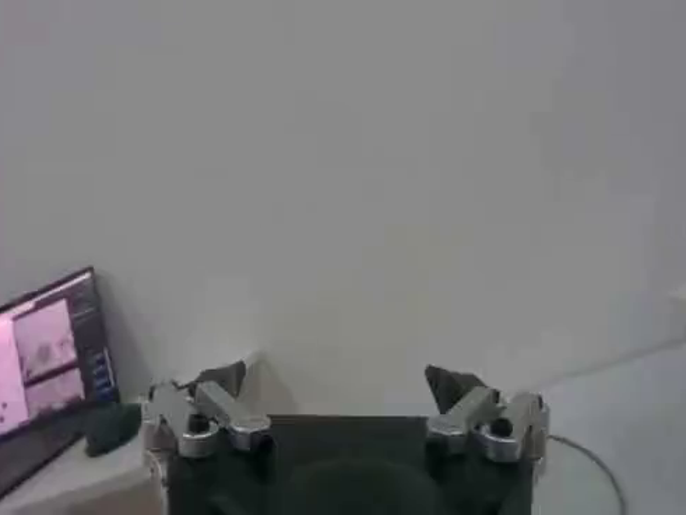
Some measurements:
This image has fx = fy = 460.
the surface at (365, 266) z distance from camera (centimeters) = 72.7
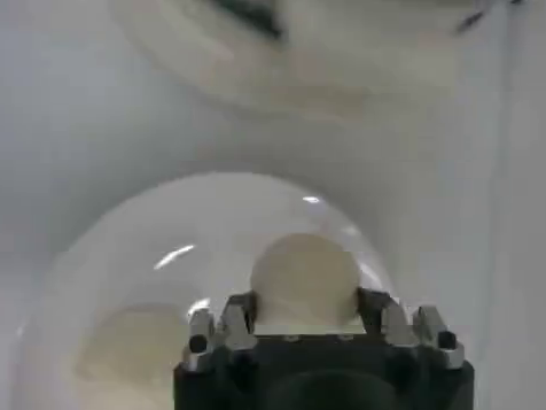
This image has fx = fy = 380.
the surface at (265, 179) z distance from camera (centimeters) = 31.8
